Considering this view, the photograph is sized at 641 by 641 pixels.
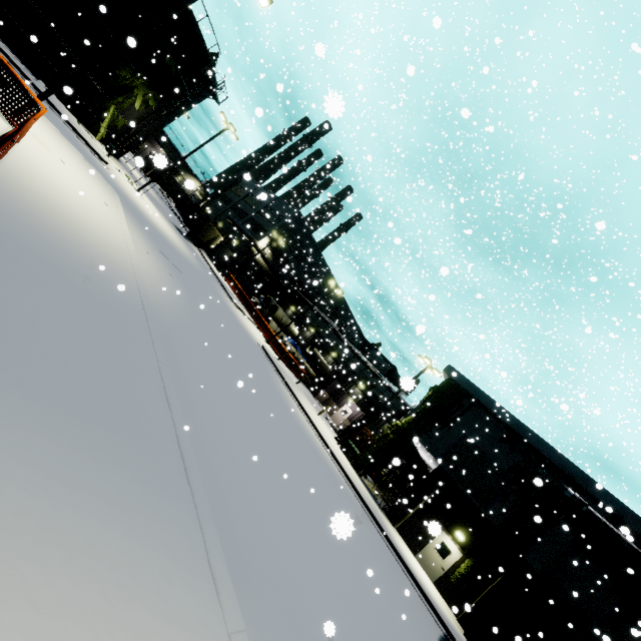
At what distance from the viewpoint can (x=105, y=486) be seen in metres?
3.54

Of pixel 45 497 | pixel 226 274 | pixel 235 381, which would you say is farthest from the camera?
pixel 226 274

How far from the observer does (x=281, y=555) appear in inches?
254

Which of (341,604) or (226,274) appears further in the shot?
(226,274)

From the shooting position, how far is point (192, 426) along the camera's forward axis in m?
6.97

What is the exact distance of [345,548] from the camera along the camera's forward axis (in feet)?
33.4

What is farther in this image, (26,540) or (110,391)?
(110,391)

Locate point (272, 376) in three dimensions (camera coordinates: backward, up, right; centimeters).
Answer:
(-2270, -394, -337)

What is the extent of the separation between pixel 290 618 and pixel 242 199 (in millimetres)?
60957

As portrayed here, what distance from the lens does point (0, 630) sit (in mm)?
2068

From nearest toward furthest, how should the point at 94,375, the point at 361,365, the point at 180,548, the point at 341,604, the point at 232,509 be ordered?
the point at 180,548 < the point at 94,375 < the point at 232,509 < the point at 341,604 < the point at 361,365

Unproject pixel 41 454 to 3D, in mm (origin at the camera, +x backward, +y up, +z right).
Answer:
(-3160, -1318, -2750)

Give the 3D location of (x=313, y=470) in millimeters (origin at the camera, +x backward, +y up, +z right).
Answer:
(-13859, -6475, -282)

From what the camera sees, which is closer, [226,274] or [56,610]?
[56,610]

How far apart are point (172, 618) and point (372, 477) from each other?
101 feet

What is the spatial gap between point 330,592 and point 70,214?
37.6 ft

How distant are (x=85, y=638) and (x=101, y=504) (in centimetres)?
115

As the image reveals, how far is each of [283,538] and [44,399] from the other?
566 cm

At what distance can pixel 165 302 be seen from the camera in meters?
11.9

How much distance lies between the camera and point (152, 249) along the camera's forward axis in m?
16.7

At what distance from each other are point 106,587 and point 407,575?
16829mm

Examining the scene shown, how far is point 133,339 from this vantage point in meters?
6.76

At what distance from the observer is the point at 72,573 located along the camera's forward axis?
2666 mm
